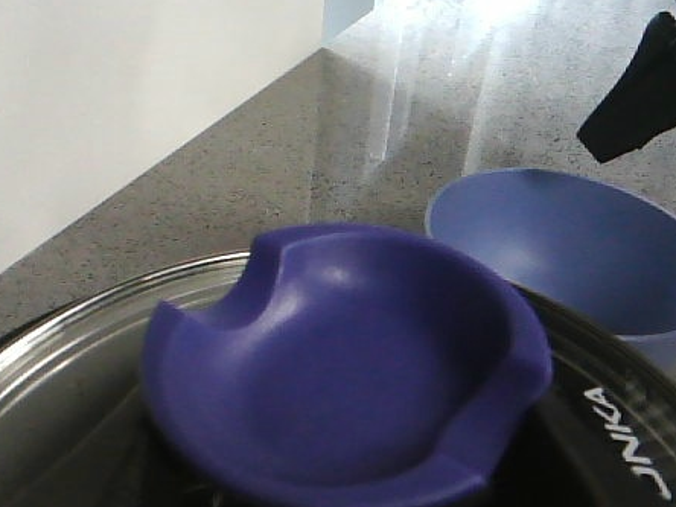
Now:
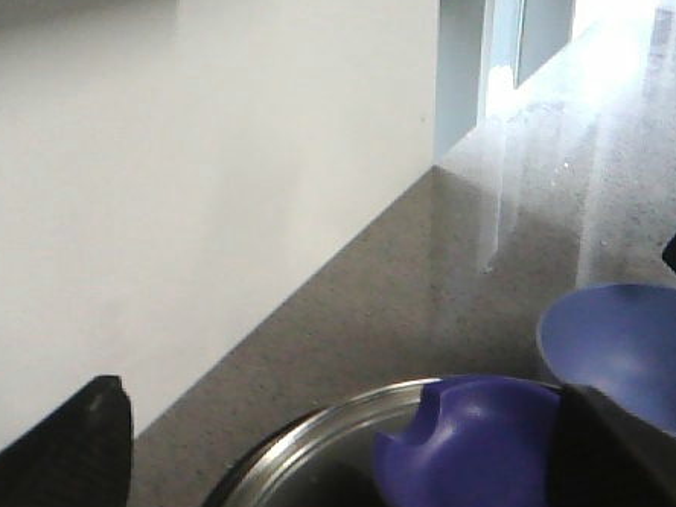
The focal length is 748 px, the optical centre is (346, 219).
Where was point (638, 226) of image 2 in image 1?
[536, 121]
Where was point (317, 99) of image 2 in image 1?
out of view
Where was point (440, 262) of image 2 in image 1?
[321, 148]
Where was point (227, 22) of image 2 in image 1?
out of view
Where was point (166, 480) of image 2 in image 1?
out of view
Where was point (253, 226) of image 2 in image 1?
[87, 80]
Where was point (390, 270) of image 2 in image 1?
[262, 154]
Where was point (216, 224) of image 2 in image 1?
[33, 69]
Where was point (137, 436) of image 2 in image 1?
out of view
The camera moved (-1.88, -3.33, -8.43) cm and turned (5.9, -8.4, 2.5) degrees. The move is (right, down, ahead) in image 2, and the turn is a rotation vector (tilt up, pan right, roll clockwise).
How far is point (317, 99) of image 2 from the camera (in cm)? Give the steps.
Same point in image 1: out of view, so can't triangulate
Depth: about 58.3 cm
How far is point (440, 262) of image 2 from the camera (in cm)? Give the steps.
Same point in image 1: (321, 148)
Lens distortion: small
Corrected for the turn = (321, 148) rotated by (-5.9, 8.4, -2.5) degrees = (430, 224)
Disparity in y = 224 - 262 = -38 px
Pixels from centre = 224 - 219 = 5 px
Depth = (focal length * move down - pixels from centre * move ahead) / disparity = (748 * (-3.33) - 5 * (-8.43)) / (-38) = (-2490.84 - (-42.15)) / (-38) = -2448.69 / (-38) = 64.4 cm
